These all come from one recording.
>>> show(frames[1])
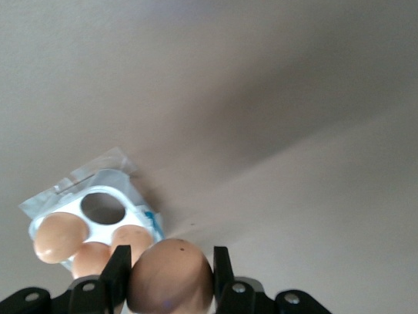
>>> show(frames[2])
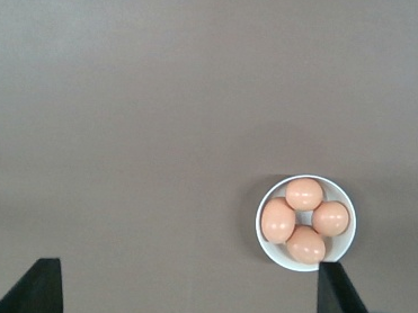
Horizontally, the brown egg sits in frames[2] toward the right.
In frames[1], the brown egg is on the left.
